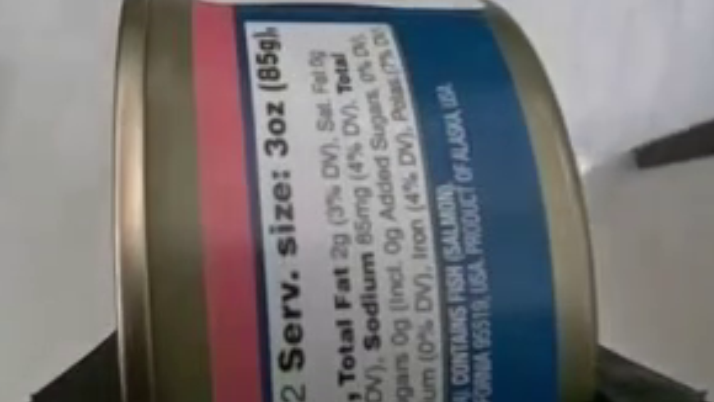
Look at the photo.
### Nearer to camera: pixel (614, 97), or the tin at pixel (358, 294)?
the tin at pixel (358, 294)

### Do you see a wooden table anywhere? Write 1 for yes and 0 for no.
0

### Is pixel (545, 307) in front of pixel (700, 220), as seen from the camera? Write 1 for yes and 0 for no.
1

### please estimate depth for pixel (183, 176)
Roughly 7 centimetres.

